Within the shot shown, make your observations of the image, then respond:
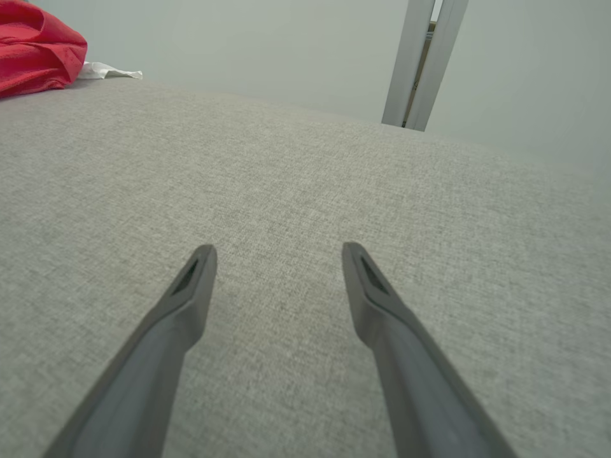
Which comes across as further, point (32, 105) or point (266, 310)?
point (32, 105)

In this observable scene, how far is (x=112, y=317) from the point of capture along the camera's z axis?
0.100 m

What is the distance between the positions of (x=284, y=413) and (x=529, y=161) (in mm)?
243

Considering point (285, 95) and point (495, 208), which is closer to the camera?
point (495, 208)

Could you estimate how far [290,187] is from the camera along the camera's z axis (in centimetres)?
16.9

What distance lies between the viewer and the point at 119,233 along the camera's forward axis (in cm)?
13.0

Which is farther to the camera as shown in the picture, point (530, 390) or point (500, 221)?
point (500, 221)

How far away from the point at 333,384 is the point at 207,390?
0.036 m

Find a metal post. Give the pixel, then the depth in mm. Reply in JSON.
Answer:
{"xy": [423, 63], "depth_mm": 518}

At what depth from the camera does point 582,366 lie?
0.349 feet

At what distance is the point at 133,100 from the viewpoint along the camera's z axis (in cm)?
27.0

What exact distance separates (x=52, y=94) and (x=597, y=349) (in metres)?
0.418

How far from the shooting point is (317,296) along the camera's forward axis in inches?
4.54

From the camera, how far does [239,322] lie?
10.4 centimetres

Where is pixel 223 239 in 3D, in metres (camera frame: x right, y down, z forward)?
(-0.035, 0.005, 0.133)

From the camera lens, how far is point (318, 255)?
0.431 feet

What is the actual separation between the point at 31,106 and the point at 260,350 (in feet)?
1.012

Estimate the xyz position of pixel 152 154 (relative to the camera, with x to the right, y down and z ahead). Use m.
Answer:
(-0.096, -0.047, 0.187)
